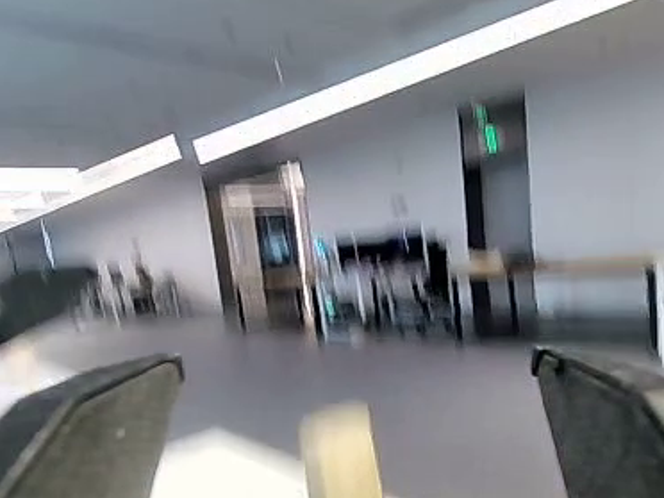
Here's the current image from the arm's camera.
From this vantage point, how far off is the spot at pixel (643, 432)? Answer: Approximately 62mm.
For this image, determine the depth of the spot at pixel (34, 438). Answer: Approximately 65mm.
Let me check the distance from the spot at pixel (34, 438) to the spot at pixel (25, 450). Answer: Approximately 2mm.
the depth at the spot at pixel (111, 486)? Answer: Approximately 74mm.
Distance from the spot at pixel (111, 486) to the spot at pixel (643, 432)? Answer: Approximately 70mm.
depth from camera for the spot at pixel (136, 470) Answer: Approximately 82mm.
